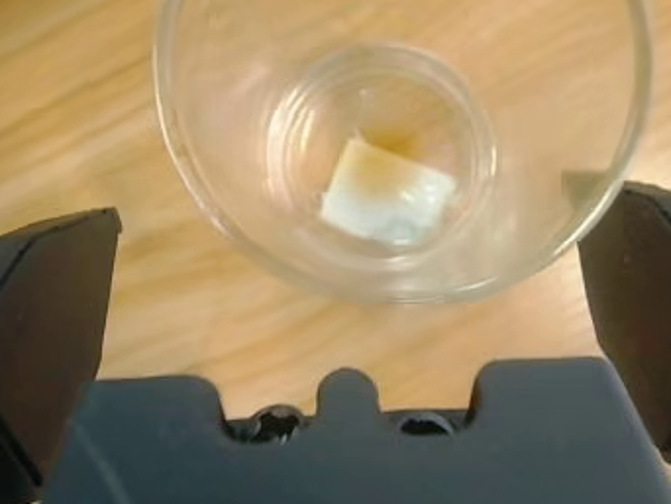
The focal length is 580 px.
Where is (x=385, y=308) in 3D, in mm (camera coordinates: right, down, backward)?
(14, 16, -161)

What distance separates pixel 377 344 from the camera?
161 millimetres

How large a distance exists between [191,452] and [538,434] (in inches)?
1.24

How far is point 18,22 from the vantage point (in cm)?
17.0

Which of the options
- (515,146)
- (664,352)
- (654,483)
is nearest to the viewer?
(654,483)

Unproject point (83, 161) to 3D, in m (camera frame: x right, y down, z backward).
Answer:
(-0.071, -0.026, -0.167)

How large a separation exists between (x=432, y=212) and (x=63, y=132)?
107 mm

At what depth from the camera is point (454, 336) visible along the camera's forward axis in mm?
160

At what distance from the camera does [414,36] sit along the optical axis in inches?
6.34

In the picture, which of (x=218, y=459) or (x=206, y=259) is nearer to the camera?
(x=218, y=459)

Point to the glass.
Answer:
(401, 55)

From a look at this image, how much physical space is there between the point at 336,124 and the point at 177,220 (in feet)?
0.171

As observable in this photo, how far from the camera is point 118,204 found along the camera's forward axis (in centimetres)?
16.7

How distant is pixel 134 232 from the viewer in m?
0.166

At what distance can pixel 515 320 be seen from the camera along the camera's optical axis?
0.521 feet

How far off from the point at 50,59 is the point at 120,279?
6.6 centimetres

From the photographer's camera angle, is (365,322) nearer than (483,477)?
No

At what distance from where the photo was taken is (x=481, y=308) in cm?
16.0
